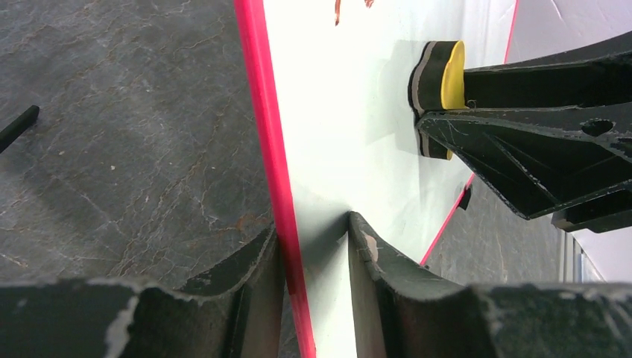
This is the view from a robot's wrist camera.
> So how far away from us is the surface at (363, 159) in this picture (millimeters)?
144 mm
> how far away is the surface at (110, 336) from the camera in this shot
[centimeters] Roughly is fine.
3 cm
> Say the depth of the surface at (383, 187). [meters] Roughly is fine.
0.17 m
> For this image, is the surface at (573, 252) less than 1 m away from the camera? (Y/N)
Y
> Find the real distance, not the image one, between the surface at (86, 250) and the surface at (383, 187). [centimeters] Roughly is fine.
16 cm
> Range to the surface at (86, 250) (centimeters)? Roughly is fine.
17 cm
